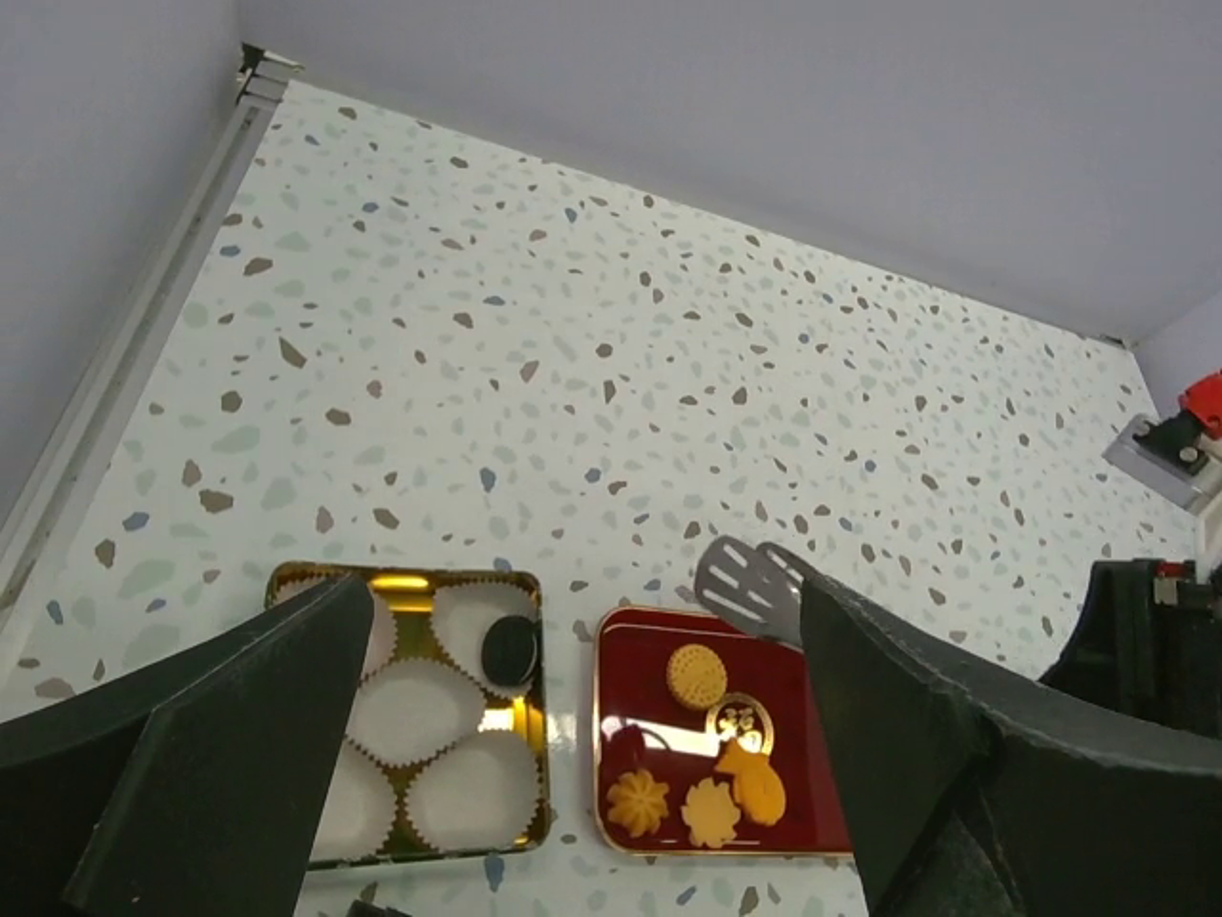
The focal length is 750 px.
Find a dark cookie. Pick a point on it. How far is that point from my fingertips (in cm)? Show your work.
Where the fingertips would meet: pixel (581, 587), depth: about 14.8 cm
Dark cookie: pixel (508, 650), depth: about 49.4 cm
Forward = object depth - fingertip depth = 49.4 - 14.8 = 34.6 cm
Right of the fingertips: about -6.8 cm
Down from the fingertips: about 9.9 cm
Distance = sqrt(forward^2 + right^2 + down^2) = sqrt(34.6^2 + (-6.8)^2 + 9.9^2) = 36.6 cm
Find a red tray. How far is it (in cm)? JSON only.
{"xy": [814, 767], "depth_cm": 55.2}
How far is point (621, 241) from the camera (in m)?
0.77
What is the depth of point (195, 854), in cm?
8.5
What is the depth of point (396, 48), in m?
0.74
